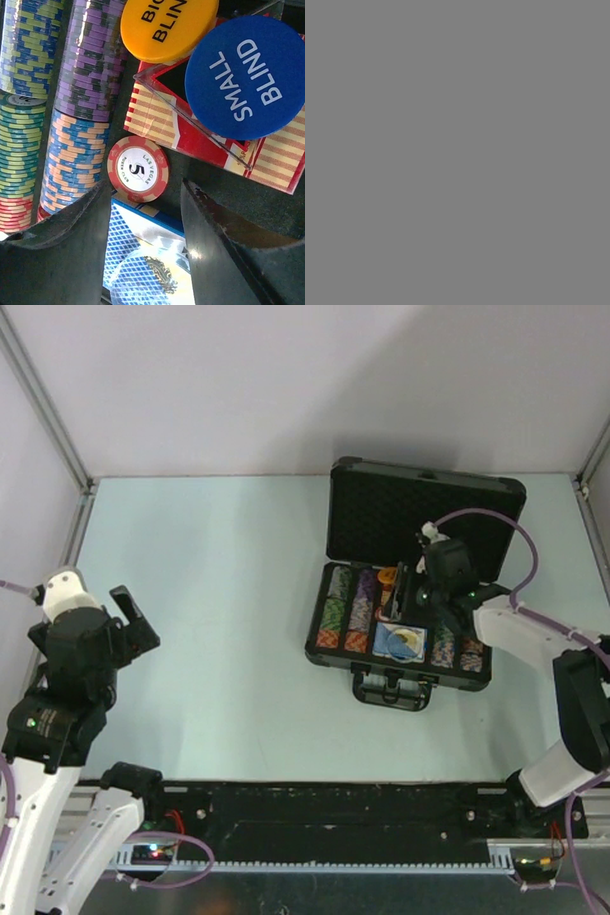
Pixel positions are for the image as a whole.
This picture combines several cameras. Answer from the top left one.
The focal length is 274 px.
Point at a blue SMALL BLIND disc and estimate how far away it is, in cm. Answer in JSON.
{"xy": [249, 76], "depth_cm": 10.8}
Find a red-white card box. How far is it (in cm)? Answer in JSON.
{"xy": [291, 147], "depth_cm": 11.8}
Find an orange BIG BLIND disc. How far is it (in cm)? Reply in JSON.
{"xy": [169, 26], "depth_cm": 12.1}
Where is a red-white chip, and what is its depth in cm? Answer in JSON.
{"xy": [138, 169], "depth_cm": 15.7}
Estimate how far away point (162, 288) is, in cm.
15.6
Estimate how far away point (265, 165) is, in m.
0.124
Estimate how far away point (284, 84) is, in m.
0.103
